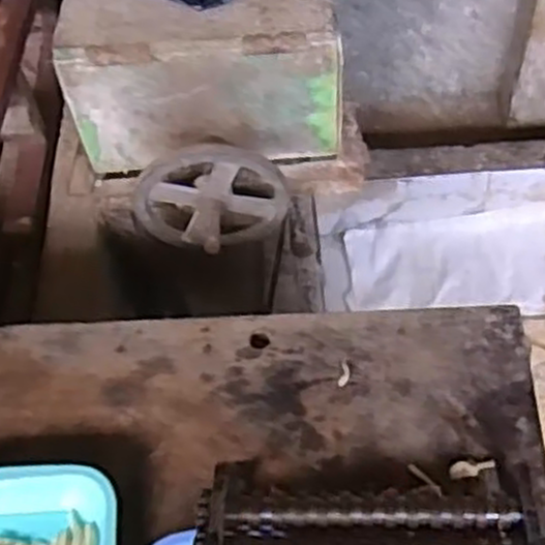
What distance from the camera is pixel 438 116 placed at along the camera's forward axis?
211.7 cm

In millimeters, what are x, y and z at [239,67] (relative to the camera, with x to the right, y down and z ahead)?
(-41, -253, 975)

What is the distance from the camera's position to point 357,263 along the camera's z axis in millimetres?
1767

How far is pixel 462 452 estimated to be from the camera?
2.308 feet

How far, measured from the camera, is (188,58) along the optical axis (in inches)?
38.16

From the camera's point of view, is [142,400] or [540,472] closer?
[540,472]

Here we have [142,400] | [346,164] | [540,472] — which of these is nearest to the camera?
[540,472]

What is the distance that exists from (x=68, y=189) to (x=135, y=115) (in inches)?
7.02

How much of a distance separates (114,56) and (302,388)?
0.470 metres

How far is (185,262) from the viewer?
4.116ft

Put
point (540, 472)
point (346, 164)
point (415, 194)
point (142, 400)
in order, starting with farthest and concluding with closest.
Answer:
point (415, 194)
point (346, 164)
point (142, 400)
point (540, 472)

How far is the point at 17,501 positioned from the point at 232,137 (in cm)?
54.0

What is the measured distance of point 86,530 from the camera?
2.292 feet

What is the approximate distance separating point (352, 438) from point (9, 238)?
76.8 cm

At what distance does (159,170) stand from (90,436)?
37.6 centimetres

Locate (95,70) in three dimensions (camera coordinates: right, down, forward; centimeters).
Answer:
(-21.8, -25.0, 98.9)

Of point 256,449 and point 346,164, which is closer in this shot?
point 256,449

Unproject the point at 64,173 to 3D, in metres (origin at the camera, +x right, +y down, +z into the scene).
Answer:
(-0.308, -0.150, 1.208)

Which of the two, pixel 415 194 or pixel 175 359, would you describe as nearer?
pixel 175 359

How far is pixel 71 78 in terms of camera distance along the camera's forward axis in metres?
1.001

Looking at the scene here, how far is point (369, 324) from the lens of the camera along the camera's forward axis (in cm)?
79.0

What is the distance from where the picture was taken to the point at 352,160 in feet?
3.674

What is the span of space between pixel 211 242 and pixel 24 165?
1.736 ft
